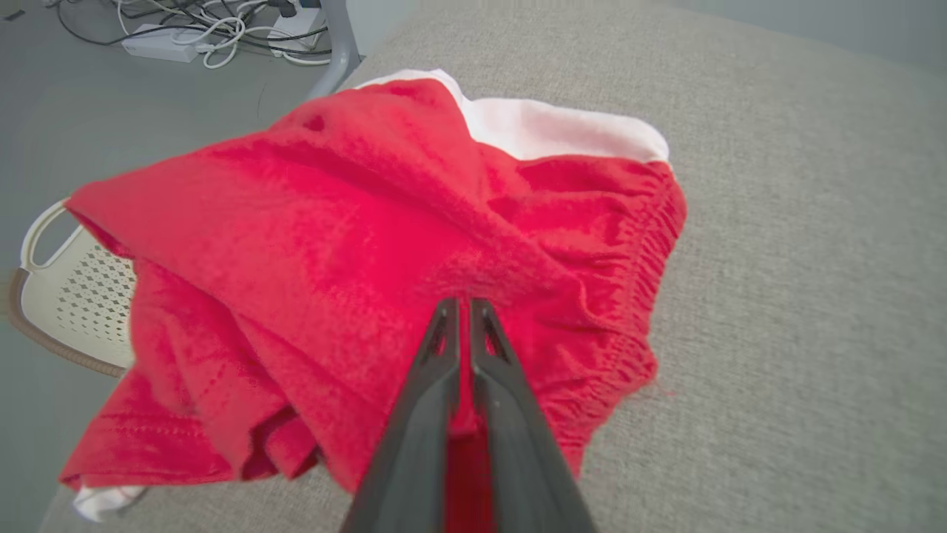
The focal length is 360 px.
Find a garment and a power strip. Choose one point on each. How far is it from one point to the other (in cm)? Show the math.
Garment: at (355, 220), depth ~ 10.5 cm
Power strip: at (163, 44), depth ~ 83.5 cm
Gap across the image ~ 91.9 cm
Depth gap = 83.5 - 10.5 = 73.0 cm
Straight-line distance = sqrt(gap across the image**2 + depth gap**2) = sqrt(91.9**2 + 73.0**2) = 117.4 cm
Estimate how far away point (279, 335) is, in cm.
9.0
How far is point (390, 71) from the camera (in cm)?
21.9
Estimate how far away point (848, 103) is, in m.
0.184
